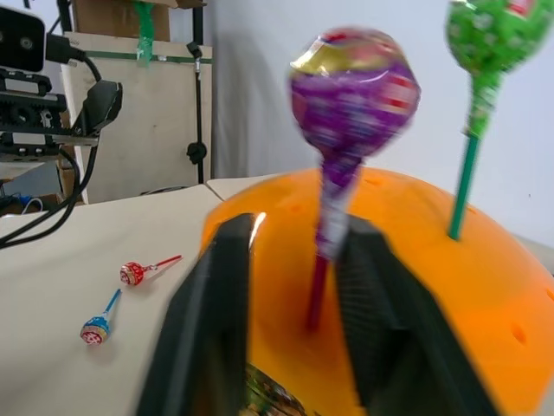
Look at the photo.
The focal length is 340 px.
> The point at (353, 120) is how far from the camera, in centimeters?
7.8 cm
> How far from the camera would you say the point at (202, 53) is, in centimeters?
99.0 cm
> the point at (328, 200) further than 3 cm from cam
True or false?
True
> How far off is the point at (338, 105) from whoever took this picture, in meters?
0.078 m
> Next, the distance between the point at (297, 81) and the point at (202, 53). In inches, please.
40.1 in
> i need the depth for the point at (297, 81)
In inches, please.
3.4 in
